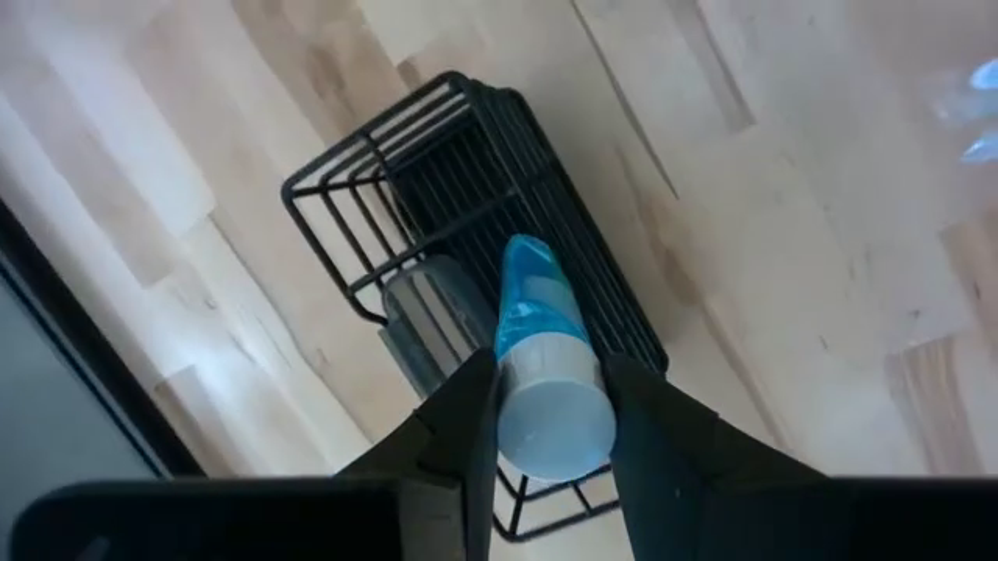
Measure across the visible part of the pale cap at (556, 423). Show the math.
True span ~ 2.7 cm
Opposite edges: (556, 335), (556, 482)
Apparent span = 482 - 335 = 147 px
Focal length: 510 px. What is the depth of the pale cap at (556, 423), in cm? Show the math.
Depth = focal length * true span / apparent span = 510 * 2.7 / 147 = 9.4 cm
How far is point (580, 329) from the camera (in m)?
0.11
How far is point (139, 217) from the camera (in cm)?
30.3
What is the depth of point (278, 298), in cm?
29.9
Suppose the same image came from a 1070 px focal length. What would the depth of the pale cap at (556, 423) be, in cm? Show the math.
Depth = focal length * true span / apparent span = 1070 * 2.7 / 147 = 19.7 cm
